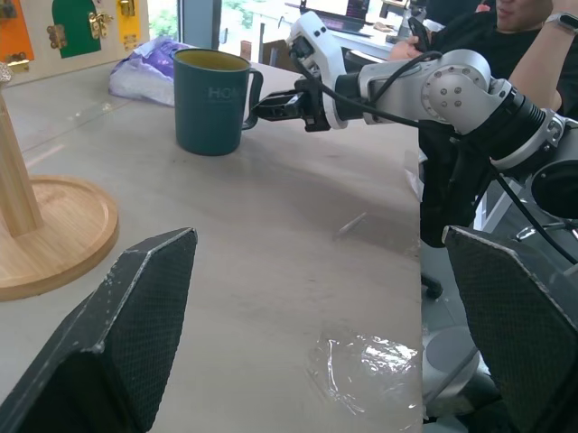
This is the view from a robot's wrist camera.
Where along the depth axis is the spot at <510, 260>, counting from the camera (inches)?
Depth: 2.8 inches.
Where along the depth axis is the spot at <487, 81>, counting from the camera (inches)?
Depth: 11.1 inches.
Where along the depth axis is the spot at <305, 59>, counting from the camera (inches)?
Depth: 13.6 inches.
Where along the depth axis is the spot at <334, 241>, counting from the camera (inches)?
Depth: 12.1 inches.
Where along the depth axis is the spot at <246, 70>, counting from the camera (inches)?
Depth: 13.1 inches.
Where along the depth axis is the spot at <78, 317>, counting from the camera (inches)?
Depth: 2.4 inches.
